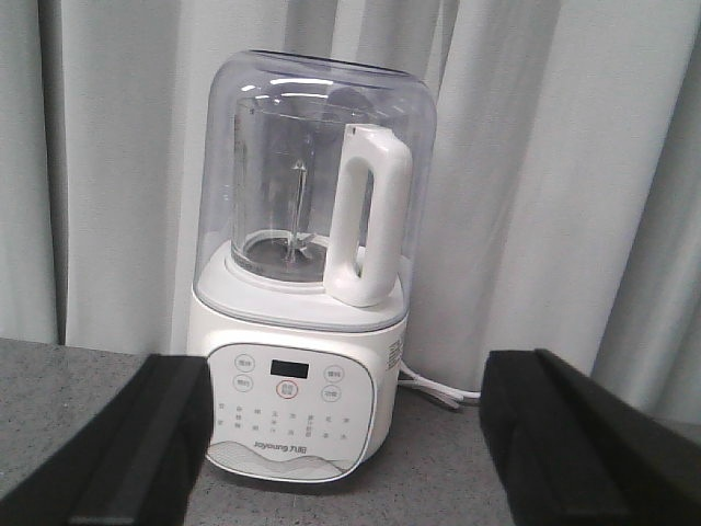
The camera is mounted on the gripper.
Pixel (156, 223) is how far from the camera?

About 61.5 cm

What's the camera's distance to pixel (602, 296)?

About 62.4 cm

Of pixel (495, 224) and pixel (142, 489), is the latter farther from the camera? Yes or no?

No

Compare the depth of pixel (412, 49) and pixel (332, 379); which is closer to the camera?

Pixel (332, 379)

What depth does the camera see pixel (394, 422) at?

About 60.1 cm

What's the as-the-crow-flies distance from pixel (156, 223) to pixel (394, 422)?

About 34.9 cm

